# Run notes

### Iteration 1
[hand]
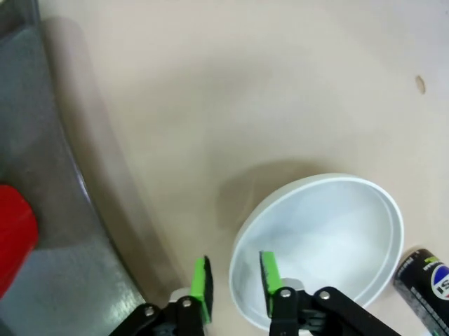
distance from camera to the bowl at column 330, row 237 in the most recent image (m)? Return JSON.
{"result_m": 0.169}

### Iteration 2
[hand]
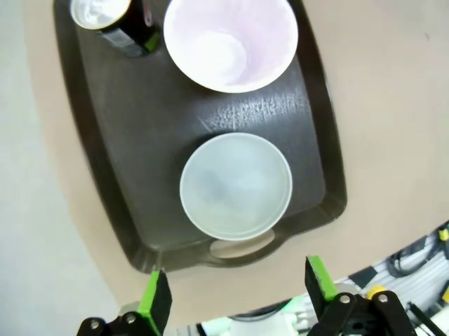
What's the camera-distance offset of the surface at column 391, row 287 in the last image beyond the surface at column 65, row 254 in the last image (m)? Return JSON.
{"result_m": 0.266}
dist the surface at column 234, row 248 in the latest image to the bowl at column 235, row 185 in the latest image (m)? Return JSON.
{"result_m": 0.090}
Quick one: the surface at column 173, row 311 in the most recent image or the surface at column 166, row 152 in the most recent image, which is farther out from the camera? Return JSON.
{"result": "surface at column 173, row 311 in the most recent image"}
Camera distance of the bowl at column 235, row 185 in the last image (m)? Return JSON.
{"result_m": 0.284}
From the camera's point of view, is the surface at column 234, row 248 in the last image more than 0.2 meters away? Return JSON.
{"result": true}
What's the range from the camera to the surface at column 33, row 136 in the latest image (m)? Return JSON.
{"result_m": 0.264}
